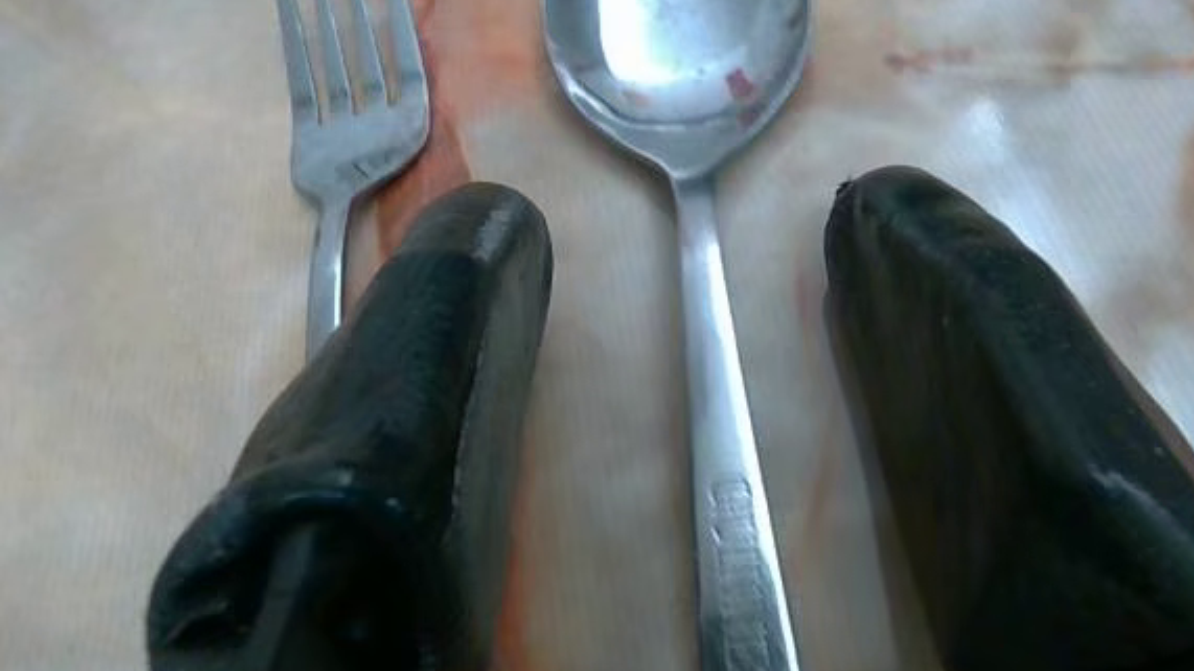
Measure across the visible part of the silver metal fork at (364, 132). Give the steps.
Actual size ~ 2.2 cm
Edge pixels: (294, 138), (427, 127)
Size in the image = sqrt((427 - 294)**2 + (138 - 127)**2) = 133 px
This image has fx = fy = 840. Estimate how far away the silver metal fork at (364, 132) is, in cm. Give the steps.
Depth = focal length * actual size / size in the image = 840 * 2.2 / 133 = 13.9 cm
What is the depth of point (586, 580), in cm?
9.0
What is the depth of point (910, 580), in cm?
8.4
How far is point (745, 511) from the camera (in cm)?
9.0
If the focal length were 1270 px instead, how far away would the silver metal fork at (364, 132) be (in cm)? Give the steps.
Depth = focal length * actual size / size in the image = 1270 * 2.2 / 133 = 21.0 cm
